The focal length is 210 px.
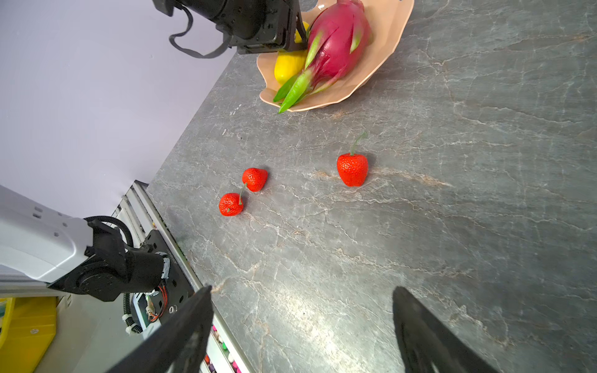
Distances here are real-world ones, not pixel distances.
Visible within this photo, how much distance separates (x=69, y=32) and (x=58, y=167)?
283mm

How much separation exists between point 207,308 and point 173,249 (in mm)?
393

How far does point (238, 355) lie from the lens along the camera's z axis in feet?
0.91

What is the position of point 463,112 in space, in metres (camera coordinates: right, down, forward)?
(0.198, -0.077, 0.254)

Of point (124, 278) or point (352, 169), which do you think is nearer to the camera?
point (352, 169)

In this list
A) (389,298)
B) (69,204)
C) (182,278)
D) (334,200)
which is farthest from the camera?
(69,204)

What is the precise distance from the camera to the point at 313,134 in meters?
0.35

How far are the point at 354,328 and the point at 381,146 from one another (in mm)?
211

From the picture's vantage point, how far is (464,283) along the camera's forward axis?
199mm

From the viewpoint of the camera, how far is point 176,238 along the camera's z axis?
42.5 centimetres

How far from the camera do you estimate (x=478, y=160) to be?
0.23 m

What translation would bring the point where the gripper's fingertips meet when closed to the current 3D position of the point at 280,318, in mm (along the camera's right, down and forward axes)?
(-24, 115, 174)

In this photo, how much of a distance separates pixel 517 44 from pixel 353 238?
0.30 m

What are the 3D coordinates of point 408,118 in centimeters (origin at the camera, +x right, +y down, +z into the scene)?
(14.7, -7.8, 28.4)

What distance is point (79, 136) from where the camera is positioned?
19.43 inches

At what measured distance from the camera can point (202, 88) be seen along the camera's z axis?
1.988ft

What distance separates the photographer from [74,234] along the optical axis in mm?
274

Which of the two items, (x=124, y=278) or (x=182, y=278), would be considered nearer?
(x=124, y=278)

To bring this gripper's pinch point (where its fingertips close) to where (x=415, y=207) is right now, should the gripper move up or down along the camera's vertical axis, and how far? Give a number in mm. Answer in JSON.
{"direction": "up", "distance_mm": 21}

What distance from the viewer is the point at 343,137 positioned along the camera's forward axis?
0.32m

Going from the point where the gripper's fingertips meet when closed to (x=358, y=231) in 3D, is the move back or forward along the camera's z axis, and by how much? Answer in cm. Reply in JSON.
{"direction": "forward", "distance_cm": 16.8}

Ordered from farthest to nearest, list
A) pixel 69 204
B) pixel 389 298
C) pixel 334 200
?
pixel 69 204 → pixel 334 200 → pixel 389 298

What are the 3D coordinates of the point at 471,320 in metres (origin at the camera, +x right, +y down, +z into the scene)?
(0.154, 0.118, 0.188)

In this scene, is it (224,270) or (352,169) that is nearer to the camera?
(352,169)

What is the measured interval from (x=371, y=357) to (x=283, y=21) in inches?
14.20

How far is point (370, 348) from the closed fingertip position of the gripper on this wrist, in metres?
0.18

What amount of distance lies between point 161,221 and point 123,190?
239 millimetres
